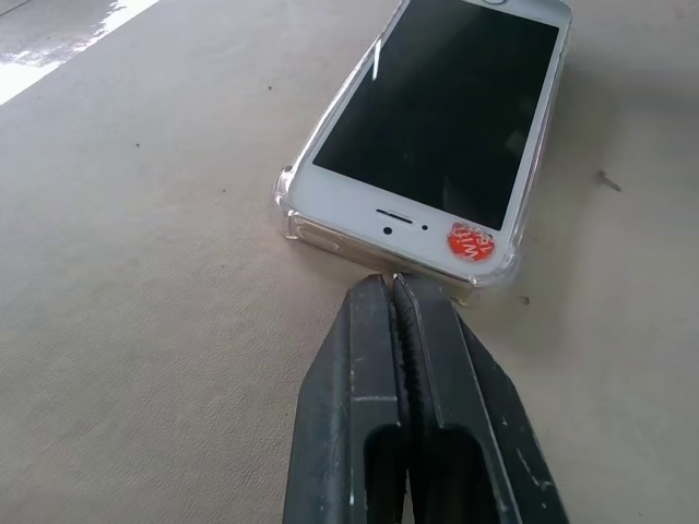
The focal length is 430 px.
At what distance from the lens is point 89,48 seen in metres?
0.145

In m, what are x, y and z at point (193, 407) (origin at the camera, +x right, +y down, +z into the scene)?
(-0.031, 0.029, 0.086)

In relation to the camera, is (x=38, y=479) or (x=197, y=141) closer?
(x=38, y=479)

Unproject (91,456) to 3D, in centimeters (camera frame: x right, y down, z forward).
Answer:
(-5.1, 3.8, 8.3)

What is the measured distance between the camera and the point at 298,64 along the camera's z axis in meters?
0.144

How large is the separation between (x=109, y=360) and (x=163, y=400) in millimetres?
21

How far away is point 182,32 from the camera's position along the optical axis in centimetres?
15.1

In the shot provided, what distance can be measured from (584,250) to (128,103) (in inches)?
5.45

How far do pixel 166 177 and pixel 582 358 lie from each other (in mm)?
114

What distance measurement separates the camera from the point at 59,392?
96mm

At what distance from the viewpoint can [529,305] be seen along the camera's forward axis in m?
0.104

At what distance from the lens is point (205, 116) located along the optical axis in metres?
0.128

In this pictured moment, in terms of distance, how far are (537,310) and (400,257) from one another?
0.036 m

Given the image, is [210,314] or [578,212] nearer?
[210,314]

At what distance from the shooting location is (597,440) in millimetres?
89

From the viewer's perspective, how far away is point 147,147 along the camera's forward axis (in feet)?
0.395

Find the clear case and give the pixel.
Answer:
[286, 202]

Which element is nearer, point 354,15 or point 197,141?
point 197,141
